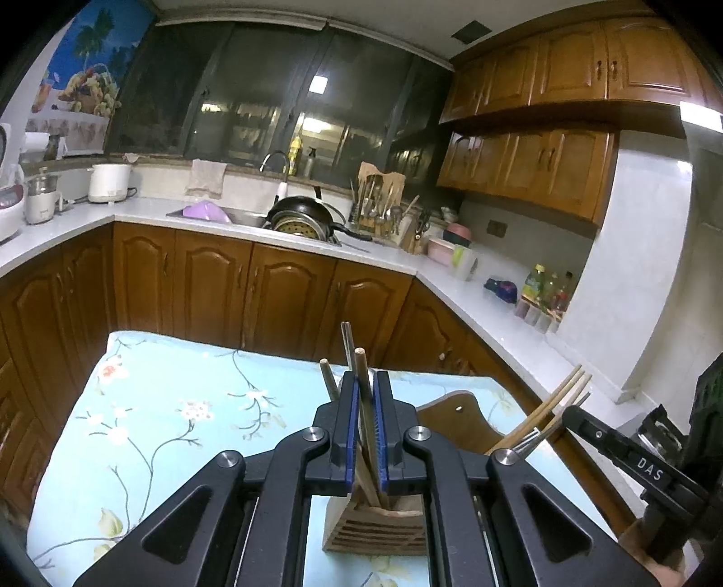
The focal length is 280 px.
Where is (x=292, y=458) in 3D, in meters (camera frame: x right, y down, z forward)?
(-0.018, 0.041, 0.068)

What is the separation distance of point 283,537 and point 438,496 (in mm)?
37

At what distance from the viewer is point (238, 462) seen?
2.53 inches

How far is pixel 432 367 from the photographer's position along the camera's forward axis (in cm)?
106.6

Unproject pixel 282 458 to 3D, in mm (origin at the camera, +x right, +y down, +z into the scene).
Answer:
(-21, 41, 67)

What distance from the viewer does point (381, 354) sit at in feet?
4.388

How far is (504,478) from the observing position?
0.057 meters

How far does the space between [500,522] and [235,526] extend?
0.218 feet

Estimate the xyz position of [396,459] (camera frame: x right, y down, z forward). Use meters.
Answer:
(0.010, 0.042, 0.071)

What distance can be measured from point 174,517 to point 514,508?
81 mm

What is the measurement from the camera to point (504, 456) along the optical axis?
0.065m

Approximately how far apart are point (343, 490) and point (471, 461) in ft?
0.121

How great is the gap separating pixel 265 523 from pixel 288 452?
0.024 m

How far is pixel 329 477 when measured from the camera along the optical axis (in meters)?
0.066

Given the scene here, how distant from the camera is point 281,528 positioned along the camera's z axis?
47 mm

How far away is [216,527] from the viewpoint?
43mm

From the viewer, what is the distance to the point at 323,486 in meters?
0.066
